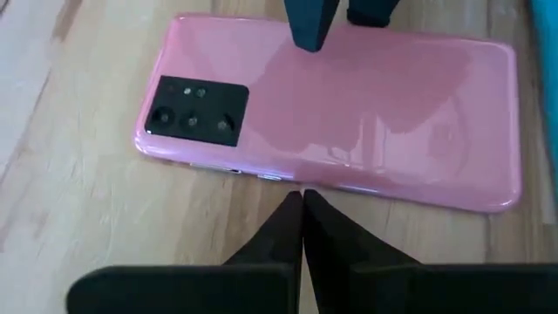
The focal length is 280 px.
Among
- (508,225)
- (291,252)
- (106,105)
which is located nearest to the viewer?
(291,252)

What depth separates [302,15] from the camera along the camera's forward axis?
11.2 centimetres

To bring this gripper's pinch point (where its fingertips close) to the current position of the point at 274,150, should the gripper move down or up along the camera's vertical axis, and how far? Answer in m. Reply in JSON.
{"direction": "up", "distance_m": 0.022}

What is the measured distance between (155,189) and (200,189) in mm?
22

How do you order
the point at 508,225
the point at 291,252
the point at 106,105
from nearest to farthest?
the point at 291,252 → the point at 508,225 → the point at 106,105

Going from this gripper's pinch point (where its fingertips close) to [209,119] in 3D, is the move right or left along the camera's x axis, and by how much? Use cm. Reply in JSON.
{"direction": "left", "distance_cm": 4.2}

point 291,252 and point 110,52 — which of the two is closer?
point 291,252

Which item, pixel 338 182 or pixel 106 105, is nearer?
pixel 338 182

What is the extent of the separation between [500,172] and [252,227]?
106 millimetres

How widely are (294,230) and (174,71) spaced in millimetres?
104

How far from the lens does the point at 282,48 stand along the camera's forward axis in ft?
0.45

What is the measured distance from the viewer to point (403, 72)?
0.13 metres

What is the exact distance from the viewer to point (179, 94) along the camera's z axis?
134 mm

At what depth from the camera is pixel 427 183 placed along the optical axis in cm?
11.6

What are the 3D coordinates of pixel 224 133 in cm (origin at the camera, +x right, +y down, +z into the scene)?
(-2.4, -1.1, 12.7)

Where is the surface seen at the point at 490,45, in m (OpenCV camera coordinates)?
(0.098, -0.052, 0.129)

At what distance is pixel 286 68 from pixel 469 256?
112mm

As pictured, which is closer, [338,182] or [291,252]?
[291,252]

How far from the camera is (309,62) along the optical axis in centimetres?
13.4

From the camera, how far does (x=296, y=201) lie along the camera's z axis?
9.4cm

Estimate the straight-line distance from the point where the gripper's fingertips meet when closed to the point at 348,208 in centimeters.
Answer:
2.3

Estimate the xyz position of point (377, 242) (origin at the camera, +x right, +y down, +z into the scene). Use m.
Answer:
(0.024, 0.020, 0.067)

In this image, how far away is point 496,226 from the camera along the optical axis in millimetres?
116

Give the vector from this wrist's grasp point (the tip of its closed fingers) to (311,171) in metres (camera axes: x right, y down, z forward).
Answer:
(0.004, -0.013, 0.013)

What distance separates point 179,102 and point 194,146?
0.078 feet

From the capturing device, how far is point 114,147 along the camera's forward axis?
14.1 centimetres

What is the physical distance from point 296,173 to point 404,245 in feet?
0.17
